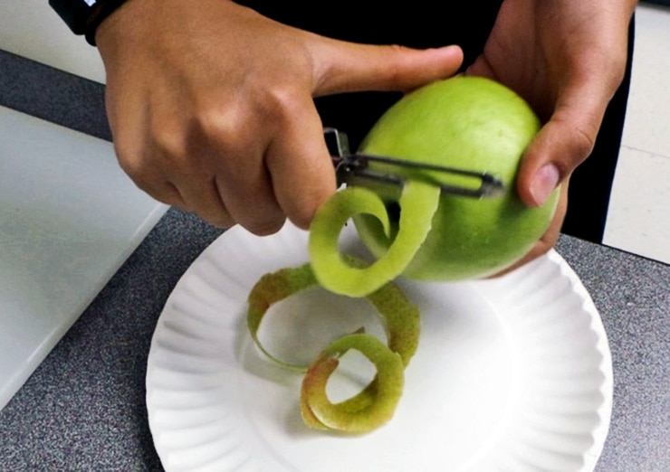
> Find the real distance, not the image one, between the apple peel at (327,360) and the vegetable peeler at (363,169). A rough figure will do.
4 inches.
> Need depth of the apple peel at (327,360) from the camera. A rough figure will do.
20 inches.
> Depth of the vegetable peeler at (363,169) from the viewer? A rough figure will do.
18 inches.
> What distance separates the spot at (441,11) from the spot at (34,204)? A rough figure will do.
10 inches.
